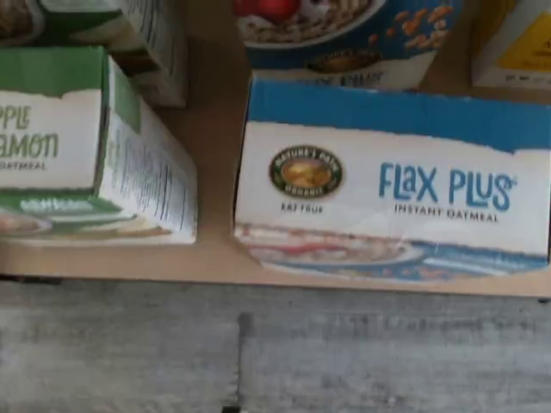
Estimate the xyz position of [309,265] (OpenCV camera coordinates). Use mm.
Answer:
(16, 29, 302)

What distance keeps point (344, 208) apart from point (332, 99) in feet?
0.15

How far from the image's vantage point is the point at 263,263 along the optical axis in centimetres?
37.0

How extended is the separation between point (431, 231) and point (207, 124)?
26.3 centimetres

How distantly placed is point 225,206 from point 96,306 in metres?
0.18

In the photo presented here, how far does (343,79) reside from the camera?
1.167 ft

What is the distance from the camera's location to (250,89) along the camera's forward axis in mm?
215

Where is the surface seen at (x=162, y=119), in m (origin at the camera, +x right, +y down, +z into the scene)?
(-0.098, -0.079, 0.423)

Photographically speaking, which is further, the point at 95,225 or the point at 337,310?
the point at 337,310

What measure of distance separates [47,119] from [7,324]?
1.145ft

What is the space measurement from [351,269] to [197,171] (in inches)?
6.63

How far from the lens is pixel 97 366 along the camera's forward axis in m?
0.48

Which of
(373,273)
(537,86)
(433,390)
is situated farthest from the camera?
(433,390)

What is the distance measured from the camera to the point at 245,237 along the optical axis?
0.695 feet

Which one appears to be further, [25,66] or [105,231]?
[105,231]

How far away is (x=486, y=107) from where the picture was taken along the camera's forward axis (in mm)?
209

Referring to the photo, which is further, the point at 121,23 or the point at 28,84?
the point at 121,23

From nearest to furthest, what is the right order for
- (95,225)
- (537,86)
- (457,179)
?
(457,179), (95,225), (537,86)

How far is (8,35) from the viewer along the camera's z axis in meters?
0.30

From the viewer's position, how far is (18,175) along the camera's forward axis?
8.31 inches

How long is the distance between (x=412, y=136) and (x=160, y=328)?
349mm

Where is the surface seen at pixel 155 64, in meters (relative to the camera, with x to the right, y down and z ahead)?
(-0.083, -0.099, 0.339)

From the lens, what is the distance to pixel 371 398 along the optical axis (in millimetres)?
466
